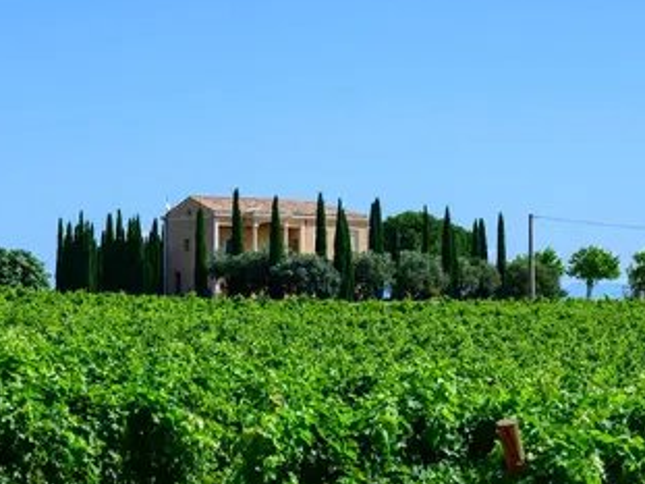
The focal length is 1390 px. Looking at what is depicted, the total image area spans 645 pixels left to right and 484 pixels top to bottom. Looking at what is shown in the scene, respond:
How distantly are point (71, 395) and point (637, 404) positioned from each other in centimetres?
388

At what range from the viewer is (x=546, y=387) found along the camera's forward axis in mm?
10543

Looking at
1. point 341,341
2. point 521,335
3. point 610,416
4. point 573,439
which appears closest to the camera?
point 573,439

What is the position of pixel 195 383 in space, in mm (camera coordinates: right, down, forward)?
(-1058, 1181, 11639)

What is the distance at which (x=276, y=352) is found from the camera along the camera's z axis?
1711 centimetres

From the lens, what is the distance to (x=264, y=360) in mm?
15113

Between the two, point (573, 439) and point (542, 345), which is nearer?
point (573, 439)

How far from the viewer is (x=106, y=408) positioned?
1006 cm

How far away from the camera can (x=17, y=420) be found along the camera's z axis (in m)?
9.31

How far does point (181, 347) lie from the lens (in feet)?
44.1

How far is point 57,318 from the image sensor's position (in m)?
26.3

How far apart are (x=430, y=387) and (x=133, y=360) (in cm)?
351

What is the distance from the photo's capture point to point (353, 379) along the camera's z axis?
11350mm

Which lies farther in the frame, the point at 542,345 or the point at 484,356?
the point at 542,345

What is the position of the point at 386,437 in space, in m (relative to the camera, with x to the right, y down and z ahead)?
(0.37, 1.12, 8.07)

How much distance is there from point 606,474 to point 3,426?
4.08 m

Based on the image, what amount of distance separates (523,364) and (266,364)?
6.52 m

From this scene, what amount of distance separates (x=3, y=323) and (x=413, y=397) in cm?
1837

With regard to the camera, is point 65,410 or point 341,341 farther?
point 341,341

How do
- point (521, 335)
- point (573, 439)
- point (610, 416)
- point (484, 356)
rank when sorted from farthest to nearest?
point (521, 335), point (484, 356), point (610, 416), point (573, 439)

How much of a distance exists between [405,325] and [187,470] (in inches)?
1004

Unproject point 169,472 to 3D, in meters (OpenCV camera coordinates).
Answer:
(-1.15, 1.73, 10.44)

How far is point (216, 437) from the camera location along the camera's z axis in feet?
34.5
